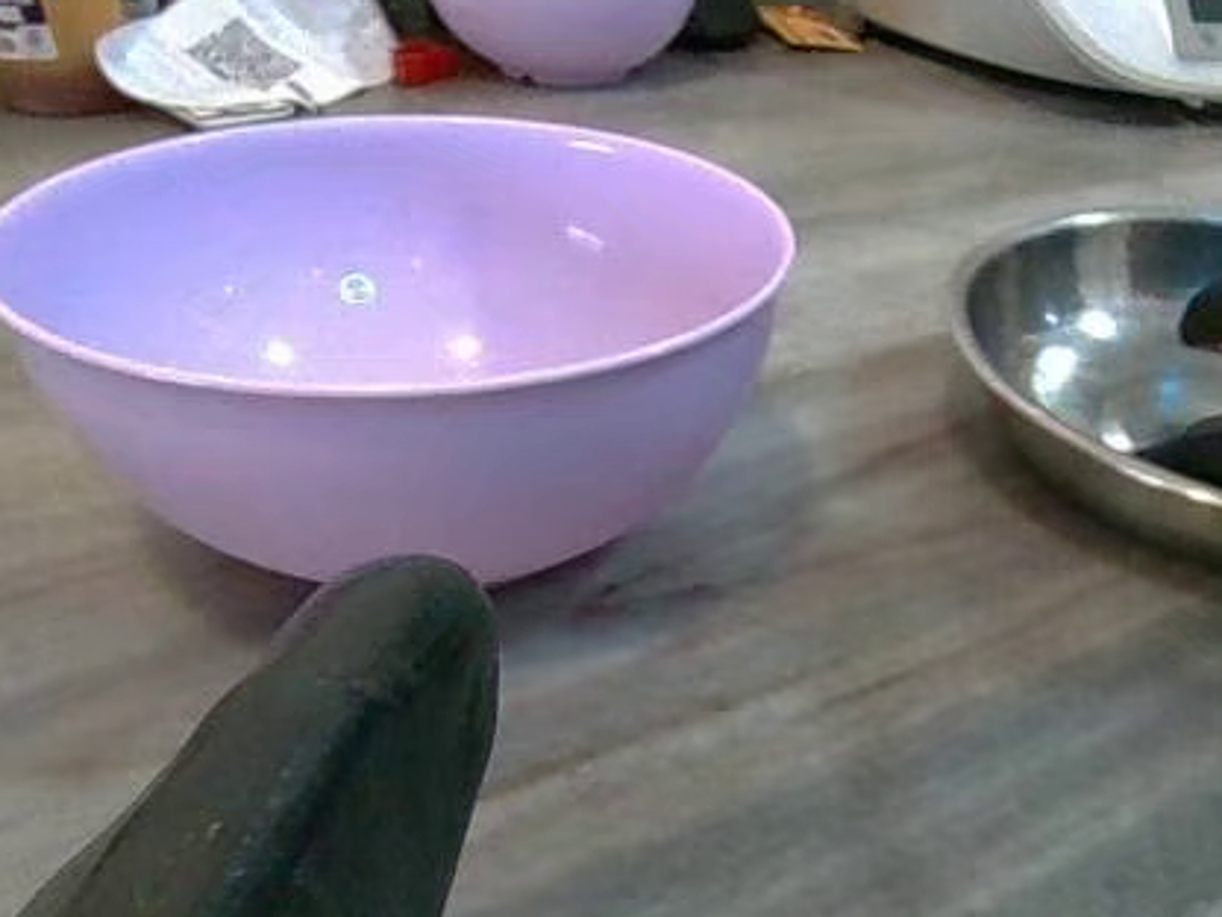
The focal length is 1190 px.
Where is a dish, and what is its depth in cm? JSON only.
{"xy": [1079, 333], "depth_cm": 30.8}
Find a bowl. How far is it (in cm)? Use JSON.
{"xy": [380, 321], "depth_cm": 26.9}
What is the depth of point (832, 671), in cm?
21.9
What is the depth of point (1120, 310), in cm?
31.6
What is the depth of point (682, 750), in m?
0.199
